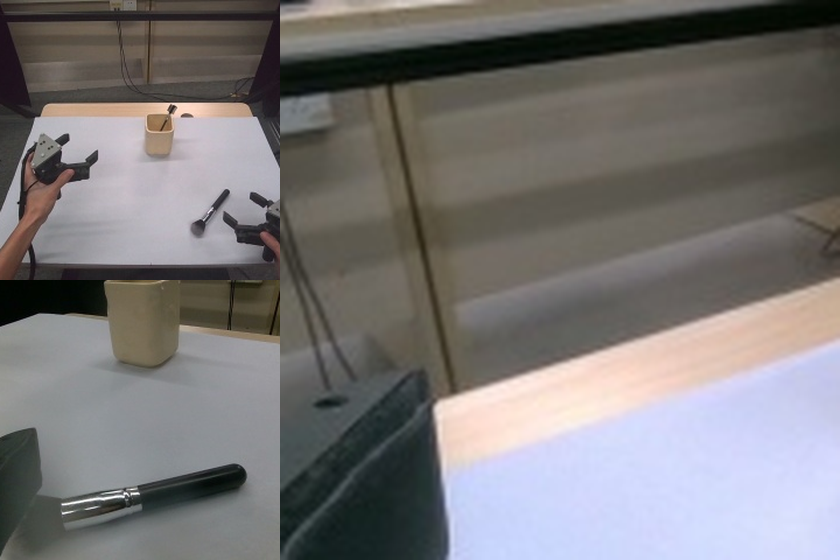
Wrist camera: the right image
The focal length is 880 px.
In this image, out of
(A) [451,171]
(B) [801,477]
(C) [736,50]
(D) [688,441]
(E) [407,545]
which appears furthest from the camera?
(C) [736,50]

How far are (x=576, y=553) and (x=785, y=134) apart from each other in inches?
61.90

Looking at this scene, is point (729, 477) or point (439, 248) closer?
point (729, 477)

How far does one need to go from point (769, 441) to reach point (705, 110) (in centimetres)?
137.2

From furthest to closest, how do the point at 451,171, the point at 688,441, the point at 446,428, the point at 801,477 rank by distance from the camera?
the point at 451,171 → the point at 446,428 → the point at 688,441 → the point at 801,477

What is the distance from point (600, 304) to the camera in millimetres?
1946

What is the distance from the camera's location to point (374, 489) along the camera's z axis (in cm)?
8.3

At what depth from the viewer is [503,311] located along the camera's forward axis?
188.3 centimetres

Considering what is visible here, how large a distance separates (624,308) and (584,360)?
142.7 centimetres

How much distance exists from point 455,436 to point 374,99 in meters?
1.049

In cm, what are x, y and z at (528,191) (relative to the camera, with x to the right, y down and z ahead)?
(-4.8, -15.2, 158.9)

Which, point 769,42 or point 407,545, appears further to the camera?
point 769,42

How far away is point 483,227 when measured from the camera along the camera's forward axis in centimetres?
158.0

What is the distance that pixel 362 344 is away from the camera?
1.559m

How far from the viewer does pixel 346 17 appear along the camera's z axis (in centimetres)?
135.1

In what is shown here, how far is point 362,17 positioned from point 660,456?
111.6 cm

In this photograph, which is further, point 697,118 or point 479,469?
point 697,118

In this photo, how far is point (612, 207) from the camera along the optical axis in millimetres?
1673

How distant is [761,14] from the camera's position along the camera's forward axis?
3.975ft

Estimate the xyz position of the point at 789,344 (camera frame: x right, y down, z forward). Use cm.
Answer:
(13.6, 3.8, 50.7)

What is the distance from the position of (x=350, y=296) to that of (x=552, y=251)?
0.354 m

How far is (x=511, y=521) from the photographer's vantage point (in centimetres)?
36.2

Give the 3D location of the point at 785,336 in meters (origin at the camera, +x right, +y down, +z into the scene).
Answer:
(0.136, 0.034, 0.515)
